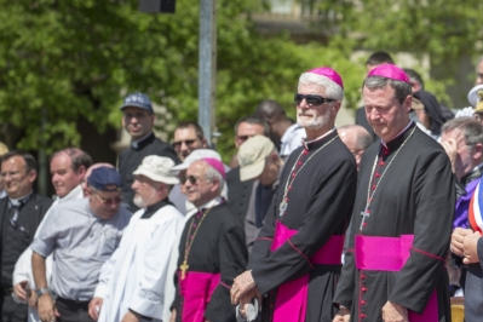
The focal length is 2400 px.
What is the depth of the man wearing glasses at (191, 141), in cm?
1914.1
